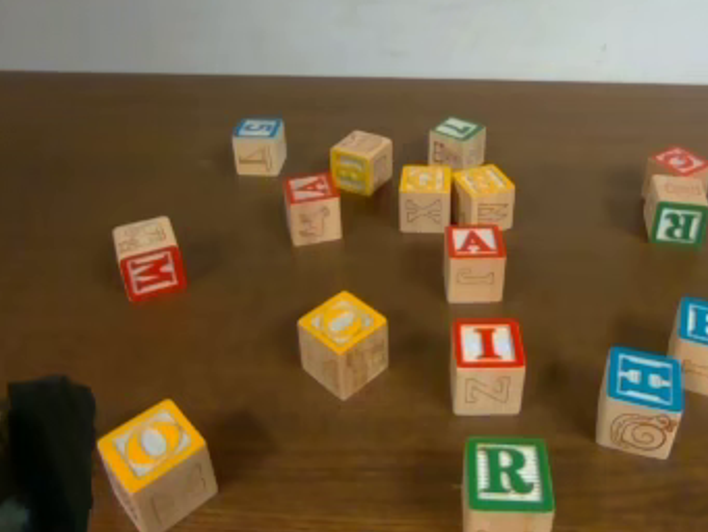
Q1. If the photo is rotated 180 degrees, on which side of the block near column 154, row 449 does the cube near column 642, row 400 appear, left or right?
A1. left

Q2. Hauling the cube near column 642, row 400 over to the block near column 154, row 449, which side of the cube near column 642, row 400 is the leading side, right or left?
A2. left

